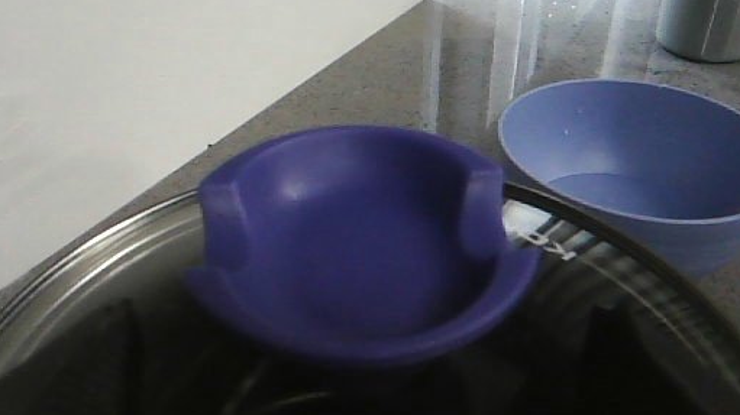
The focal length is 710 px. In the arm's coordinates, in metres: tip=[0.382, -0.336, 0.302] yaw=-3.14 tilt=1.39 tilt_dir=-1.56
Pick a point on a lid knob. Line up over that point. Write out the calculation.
Lid knob: at (364, 243)
Where the gripper would land: (363, 352)
Gap right in the picture ≈ 0.000 m
Gap up in the picture ≈ 0.021 m
Picture right, in the arm's axes = (cos(yaw), sin(yaw)) = (cos(-3.14), sin(-3.14)) = (-1.000, -0.002)
Picture up, in the arm's axes = (-sin(yaw), cos(yaw)) = (0.002, -1.000)
Move = gap right · picture right + gap up · picture up = 0.000 · (-1.000, -0.002) + 0.021 · (0.002, -1.000) = (0.000, -0.021) m
Goal = tip + move = (0.382, -0.336) + (0.000, -0.021) = (0.382, -0.357) m
Distance to move = √(0.000² + (-0.021)²) = 0.021 m
Lined up already (within 0.02 m)? 0.021 ≥ 0.02, so no
